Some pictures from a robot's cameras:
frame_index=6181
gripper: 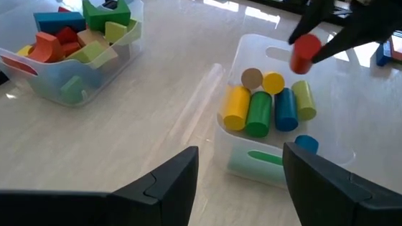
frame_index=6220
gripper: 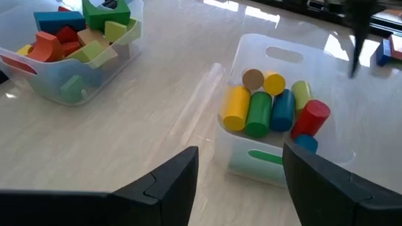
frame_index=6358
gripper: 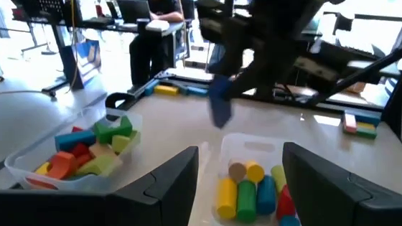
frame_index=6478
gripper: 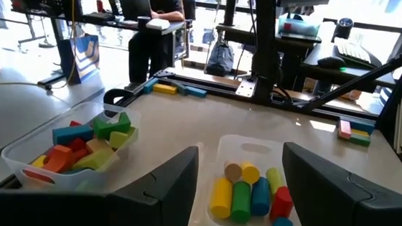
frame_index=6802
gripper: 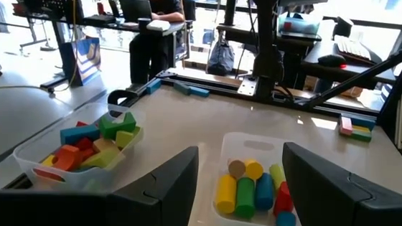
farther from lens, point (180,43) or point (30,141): point (180,43)
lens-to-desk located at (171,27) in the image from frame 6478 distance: 2178 mm
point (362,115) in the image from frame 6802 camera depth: 686 mm
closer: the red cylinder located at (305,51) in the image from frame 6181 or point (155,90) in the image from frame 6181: the red cylinder located at (305,51) in the image from frame 6181
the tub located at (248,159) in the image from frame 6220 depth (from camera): 254 mm
